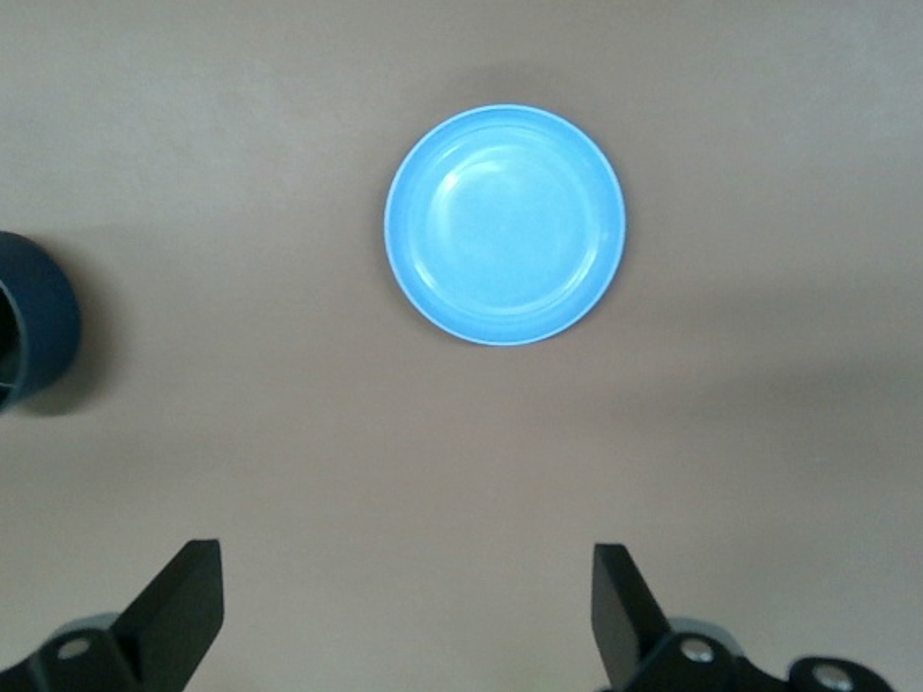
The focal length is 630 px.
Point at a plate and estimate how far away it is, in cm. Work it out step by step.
Position in the image: (507, 202)
Endpoints: (384, 224), (625, 224)
Size in the image = 625 - 384 = 241 px
True size ~ 20.0 cm
Distance = focal length * true size / size in the image = 630 * 20.0 / 241 = 52.3 cm
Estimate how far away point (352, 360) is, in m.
0.576
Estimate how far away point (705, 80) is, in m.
0.503
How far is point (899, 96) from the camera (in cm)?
49.2
